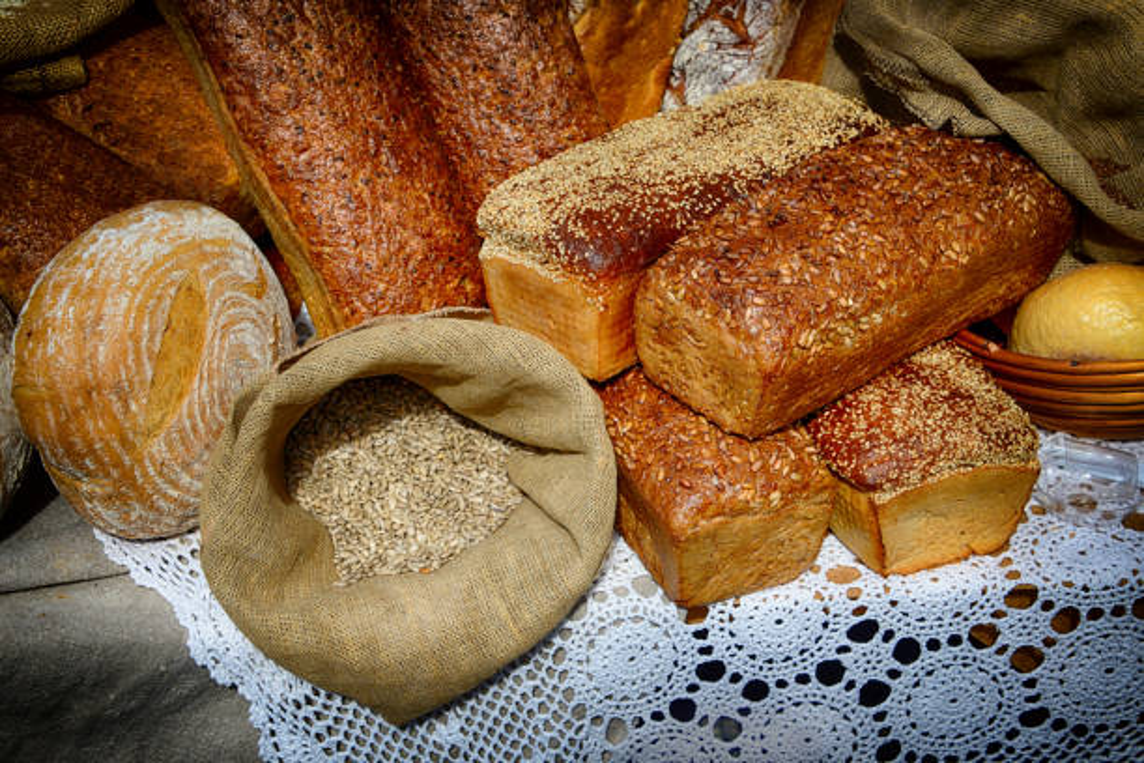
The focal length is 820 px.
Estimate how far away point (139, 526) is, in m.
0.487
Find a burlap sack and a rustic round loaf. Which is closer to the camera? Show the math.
Burlap sack: at (415, 608), depth ≈ 41.8 cm
Rustic round loaf: at (144, 359), depth ≈ 46.3 cm
Depths: 41.8 < 46.3
Closer: burlap sack
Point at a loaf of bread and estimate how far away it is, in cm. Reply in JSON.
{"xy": [845, 273], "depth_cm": 43.3}
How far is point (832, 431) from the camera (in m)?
0.460
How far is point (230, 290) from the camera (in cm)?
50.9
